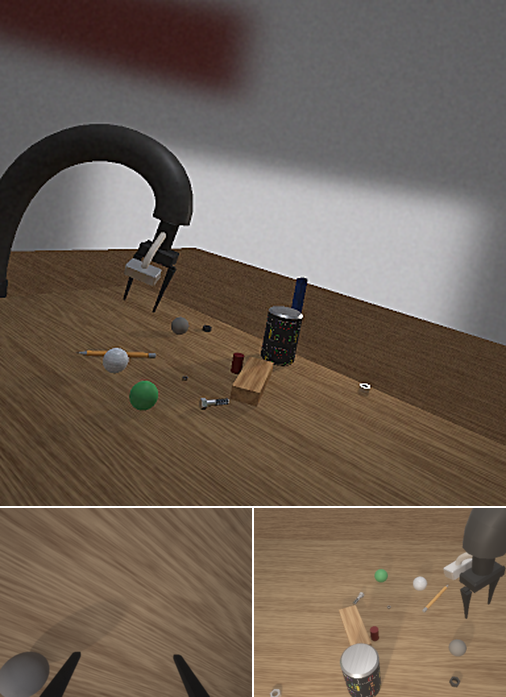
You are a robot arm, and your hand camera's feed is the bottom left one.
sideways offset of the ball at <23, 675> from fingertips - Left: 8.5 centimetres
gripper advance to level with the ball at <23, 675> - 0.9 centimetres
